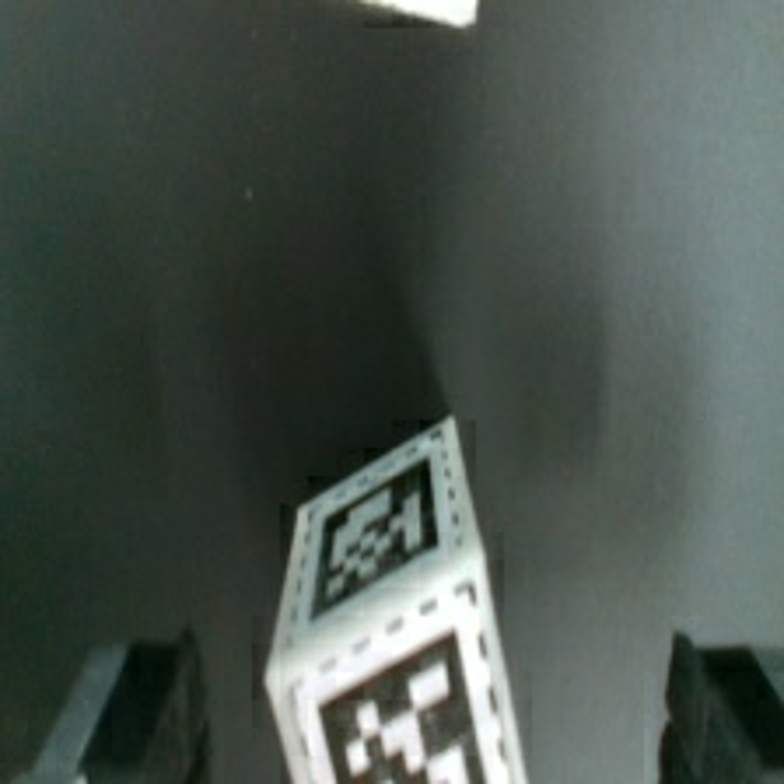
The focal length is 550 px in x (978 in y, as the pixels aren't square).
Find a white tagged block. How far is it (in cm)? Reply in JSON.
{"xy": [386, 666], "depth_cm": 7.4}
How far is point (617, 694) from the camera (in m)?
0.110
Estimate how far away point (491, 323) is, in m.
0.097
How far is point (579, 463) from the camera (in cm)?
10.2
